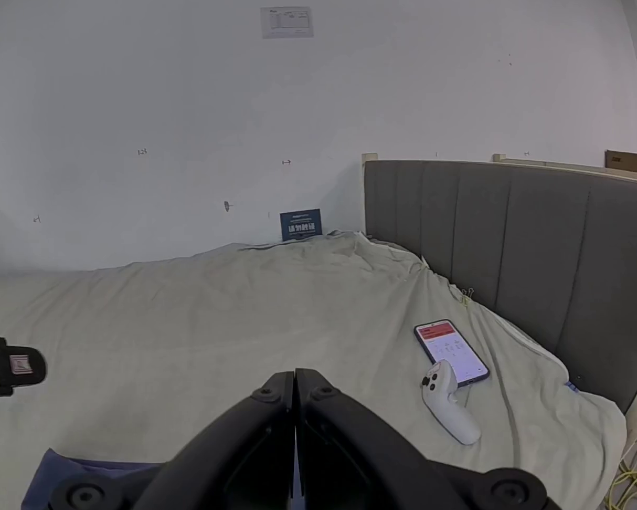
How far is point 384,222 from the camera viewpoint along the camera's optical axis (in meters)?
1.030

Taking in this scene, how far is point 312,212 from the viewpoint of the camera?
4.242ft

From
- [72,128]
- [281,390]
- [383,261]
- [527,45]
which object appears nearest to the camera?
[281,390]

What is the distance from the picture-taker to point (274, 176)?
1213 mm

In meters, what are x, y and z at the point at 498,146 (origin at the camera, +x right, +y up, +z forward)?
(1.018, 0.593, 1.417)

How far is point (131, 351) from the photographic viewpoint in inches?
20.19

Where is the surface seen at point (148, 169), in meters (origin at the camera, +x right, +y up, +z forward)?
(-0.708, 0.356, 1.081)

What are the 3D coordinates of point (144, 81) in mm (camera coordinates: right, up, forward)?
(-724, 725, 967)

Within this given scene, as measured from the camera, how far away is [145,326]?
0.603 metres

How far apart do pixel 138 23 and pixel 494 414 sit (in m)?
1.680

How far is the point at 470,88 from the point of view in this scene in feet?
4.216

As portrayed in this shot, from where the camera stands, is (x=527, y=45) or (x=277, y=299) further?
(x=527, y=45)

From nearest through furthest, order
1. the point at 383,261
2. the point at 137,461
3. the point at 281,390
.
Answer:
the point at 281,390
the point at 137,461
the point at 383,261

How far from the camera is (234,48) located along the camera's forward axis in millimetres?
1016

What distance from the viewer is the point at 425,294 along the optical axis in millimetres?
632

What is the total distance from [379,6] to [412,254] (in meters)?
1.195

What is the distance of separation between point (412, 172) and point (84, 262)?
1419 mm

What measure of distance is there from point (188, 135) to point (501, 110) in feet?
5.357

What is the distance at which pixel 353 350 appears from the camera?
0.500 meters

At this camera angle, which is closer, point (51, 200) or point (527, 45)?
point (51, 200)

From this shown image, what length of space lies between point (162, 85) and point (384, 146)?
1010 mm

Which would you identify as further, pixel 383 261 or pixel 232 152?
pixel 232 152

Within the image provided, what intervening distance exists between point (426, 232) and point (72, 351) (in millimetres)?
910
